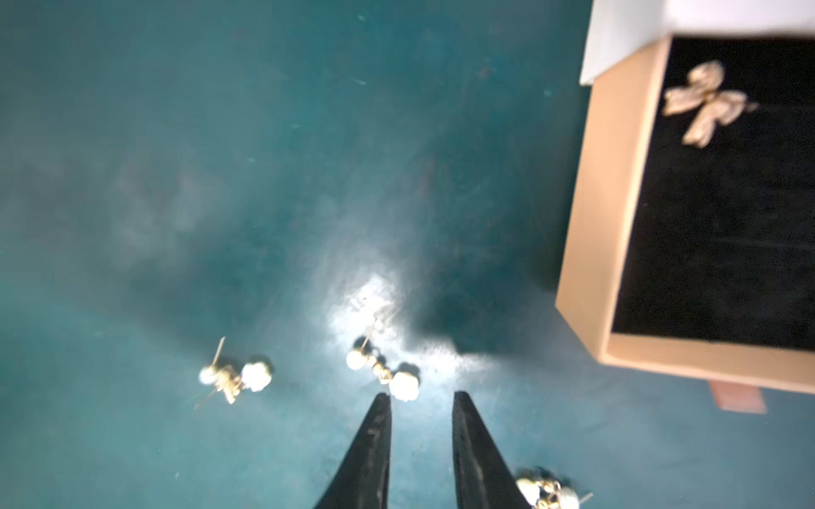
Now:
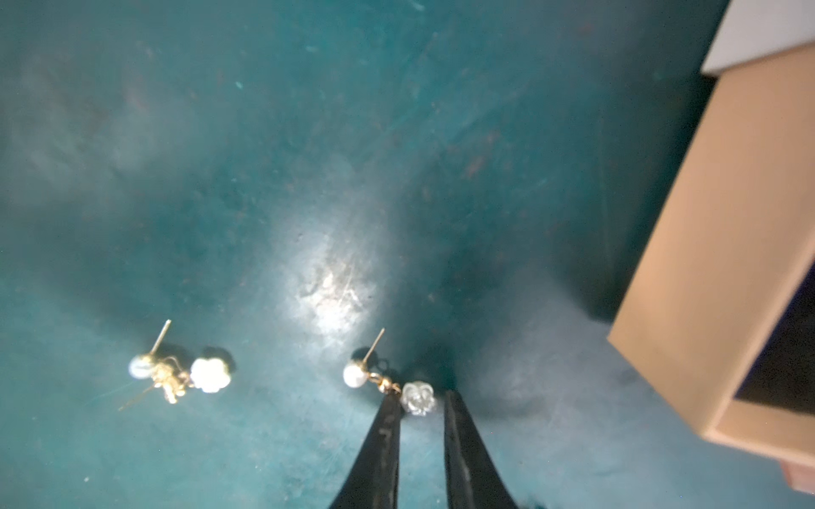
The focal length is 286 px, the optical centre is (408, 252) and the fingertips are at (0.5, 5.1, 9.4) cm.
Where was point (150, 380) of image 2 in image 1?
[213, 386]
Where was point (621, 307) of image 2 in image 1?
[560, 277]
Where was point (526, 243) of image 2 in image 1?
[476, 238]
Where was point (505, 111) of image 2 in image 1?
[438, 141]
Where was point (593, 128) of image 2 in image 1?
[507, 141]
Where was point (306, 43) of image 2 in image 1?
[291, 123]
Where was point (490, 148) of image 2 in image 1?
[432, 170]
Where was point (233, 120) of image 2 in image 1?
[251, 184]
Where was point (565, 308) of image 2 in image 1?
[519, 285]
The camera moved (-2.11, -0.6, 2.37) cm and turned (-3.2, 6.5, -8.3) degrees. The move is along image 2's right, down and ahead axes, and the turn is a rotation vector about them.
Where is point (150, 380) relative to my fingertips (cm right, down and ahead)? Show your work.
Match in image 1: (213, 386)
Lens distortion: small, but non-square pixels can throw off triangulation
Estimated depth ≈ 10.6 cm
Right of the camera ≈ -9.6 cm
Down from the camera ≈ 4.5 cm
From the fingertips = (right, down, depth) - fingertips = (-9.6, 4.5, 10.6) - (0.5, 5.1, 9.4) = (-10.1, -0.6, 1.2) cm
If I closed now, would that point be between the fingertips? no
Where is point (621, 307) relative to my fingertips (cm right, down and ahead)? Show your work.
Match in image 1: (560, 277)
Lens distortion: small
With the camera's turn undone = (560, 277) rotated by (3.2, -6.5, 8.3) degrees = (516, 278)
Shift in x = 516 - 621 = -105 px
Pixels from centre = 516 - 408 = 108 px
Depth = (focal length * move right - pixels from centre * move ahead) / shift = (286 * (-2.11) - 108 * 2.37) / (-105) = (-603.46 - 255.96) / (-105) = -859.42 / (-105) = 8.2 cm
Right of the camera = (x - centre x) * depth / focal length = (621 - 408) * 8.2 / 286 = 6.1 cm
Down from the camera = (y - centre y) * depth / focal length = (307 - 252) * 8.2 / 286 = 1.6 cm
From the fingertips = (right, down, depth) - fingertips = (6.1, 1.6, 8.2) - (0.5, 5.1, 9.4) = (5.6, -3.5, -1.2) cm
If I closed now, would that point be between the fingertips? no
